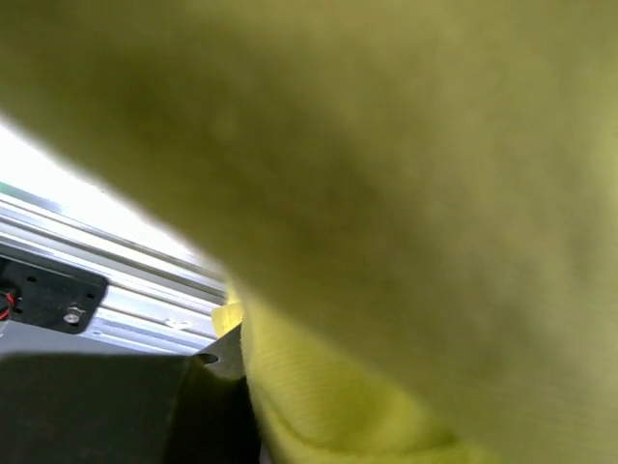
Question: From the camera, how far is the spot at pixel (115, 241)?
Answer: 279 millimetres

Question: Now determine: the spot at pixel (205, 303) or the spot at pixel (45, 260), which is farther from the camera?
Answer: the spot at pixel (205, 303)

Question: i need the depth for the spot at pixel (69, 344)
Answer: 340 millimetres

